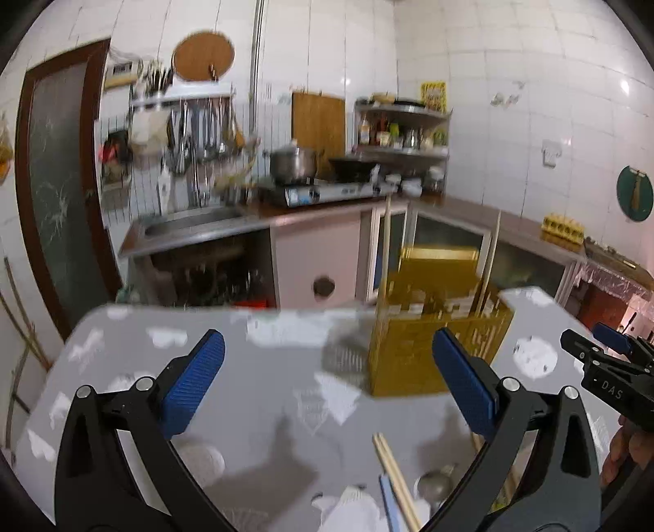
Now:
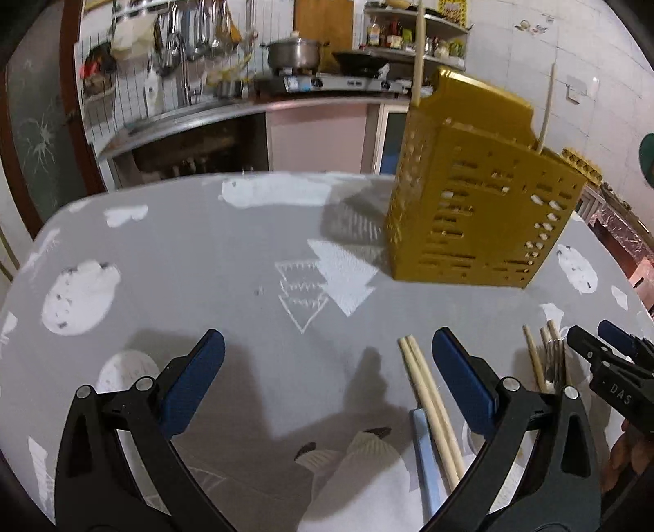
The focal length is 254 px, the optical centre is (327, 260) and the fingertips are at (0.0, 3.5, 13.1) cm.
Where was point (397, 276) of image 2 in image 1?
[374, 394]
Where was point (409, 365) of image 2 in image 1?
[378, 450]
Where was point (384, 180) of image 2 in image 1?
[369, 317]
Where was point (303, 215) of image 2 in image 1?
[309, 353]
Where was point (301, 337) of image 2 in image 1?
[312, 438]
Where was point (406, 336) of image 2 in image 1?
[377, 433]
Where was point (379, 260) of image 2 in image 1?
[363, 385]
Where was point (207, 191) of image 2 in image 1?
[235, 328]
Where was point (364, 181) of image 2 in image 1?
[353, 321]
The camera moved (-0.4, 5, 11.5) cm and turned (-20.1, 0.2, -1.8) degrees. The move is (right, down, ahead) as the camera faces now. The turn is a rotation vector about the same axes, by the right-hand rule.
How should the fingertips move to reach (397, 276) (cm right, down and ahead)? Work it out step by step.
In image 1: (374, 394)
Lens distortion: too large to triangulate
Depth by eye ≈ 19.9 cm
Right of the camera ≈ 5.7 cm
Down from the camera ≈ 1.3 cm
From the fingertips = (right, down, depth) - fingertips = (5.7, 1.3, 19.9) - (0.0, 3.5, 13.1) = (5.7, -2.2, 6.8) cm
Is that point where the fingertips would close? no
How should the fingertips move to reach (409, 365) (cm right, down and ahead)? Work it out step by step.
In image 1: (378, 450)
Lens distortion: too large to triangulate
Depth by eye ≈ 14.4 cm
Right of the camera ≈ 5.2 cm
Down from the camera ≈ 6.6 cm
From the fingertips = (right, down, depth) - fingertips = (5.2, 6.6, 14.4) - (0.0, 3.5, 13.1) = (5.2, 3.1, 1.3) cm
Is that point where the fingertips would close? no
